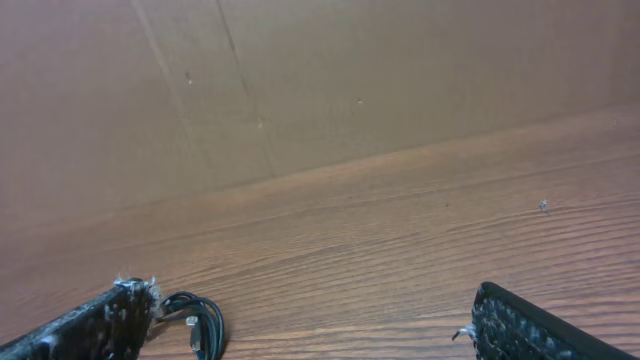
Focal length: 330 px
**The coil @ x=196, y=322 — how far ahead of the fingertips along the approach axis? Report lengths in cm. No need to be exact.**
18 centimeters.

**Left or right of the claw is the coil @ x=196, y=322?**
Left.

